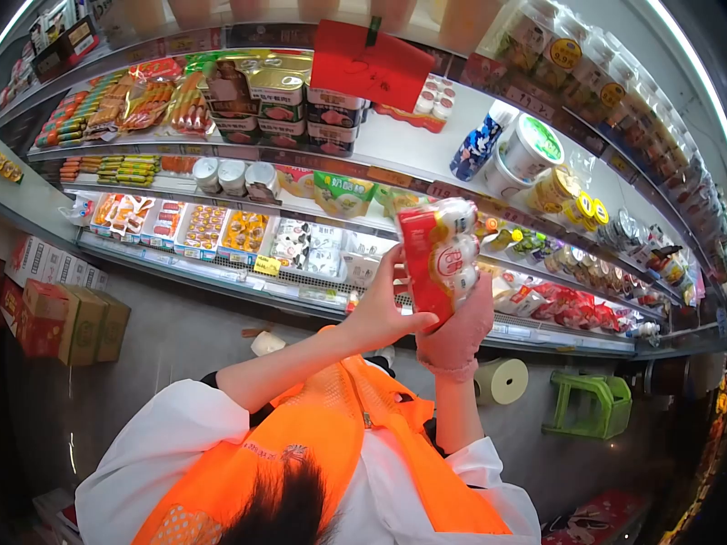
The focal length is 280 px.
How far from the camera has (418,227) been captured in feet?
0.914

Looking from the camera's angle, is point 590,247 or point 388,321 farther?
point 590,247

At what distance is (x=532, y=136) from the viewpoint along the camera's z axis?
399 mm

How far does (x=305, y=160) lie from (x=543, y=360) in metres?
1.745

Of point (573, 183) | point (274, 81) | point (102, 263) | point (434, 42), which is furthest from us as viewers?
point (102, 263)

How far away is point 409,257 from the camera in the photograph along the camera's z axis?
0.990 feet

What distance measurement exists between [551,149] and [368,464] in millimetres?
574

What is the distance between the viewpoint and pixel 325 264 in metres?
1.013

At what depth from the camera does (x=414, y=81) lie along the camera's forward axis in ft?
0.946

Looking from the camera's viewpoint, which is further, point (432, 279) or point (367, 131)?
point (367, 131)

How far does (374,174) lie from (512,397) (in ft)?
4.072

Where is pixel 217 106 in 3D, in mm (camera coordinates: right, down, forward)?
(-216, -253, 326)

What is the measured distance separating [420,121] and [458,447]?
635mm

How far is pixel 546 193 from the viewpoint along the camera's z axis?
50.6cm

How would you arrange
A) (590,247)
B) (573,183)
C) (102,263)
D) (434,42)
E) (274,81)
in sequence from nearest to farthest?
(434,42) → (274,81) → (573,183) → (590,247) → (102,263)

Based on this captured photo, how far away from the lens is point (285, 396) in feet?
1.045

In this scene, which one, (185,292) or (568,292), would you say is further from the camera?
(185,292)

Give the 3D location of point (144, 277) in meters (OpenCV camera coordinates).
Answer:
(-1.001, 0.026, 0.992)

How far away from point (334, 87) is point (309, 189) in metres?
0.435

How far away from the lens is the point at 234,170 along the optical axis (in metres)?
0.667

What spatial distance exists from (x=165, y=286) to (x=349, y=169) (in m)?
1.061

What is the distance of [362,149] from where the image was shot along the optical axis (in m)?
0.544

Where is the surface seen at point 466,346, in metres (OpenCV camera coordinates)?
(0.131, 0.093, 0.328)
